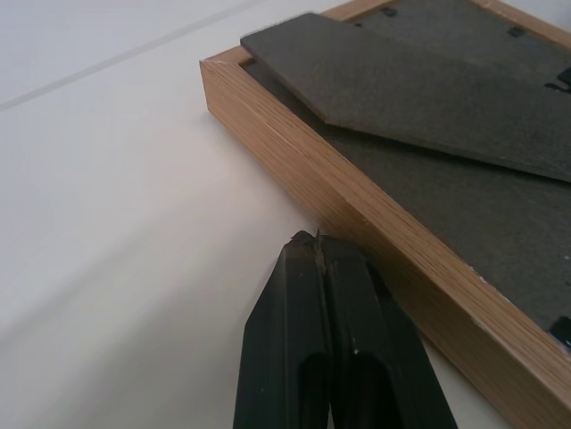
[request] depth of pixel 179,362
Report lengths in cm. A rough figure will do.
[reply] 9 cm from the camera.
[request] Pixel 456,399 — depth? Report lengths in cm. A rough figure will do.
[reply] Close to 8 cm.
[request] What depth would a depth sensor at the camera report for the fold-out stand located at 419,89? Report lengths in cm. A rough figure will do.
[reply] Roughly 11 cm from the viewpoint.
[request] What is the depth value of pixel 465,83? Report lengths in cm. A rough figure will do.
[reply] 11 cm or so.
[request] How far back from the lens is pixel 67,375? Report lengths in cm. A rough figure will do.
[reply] 8 cm from the camera.
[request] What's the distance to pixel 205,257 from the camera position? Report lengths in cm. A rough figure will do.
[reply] 10 cm, roughly.
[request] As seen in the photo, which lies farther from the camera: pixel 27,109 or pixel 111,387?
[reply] Probably pixel 27,109.
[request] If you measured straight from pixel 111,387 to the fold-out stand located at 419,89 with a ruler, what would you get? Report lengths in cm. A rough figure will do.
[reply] Around 12 cm.
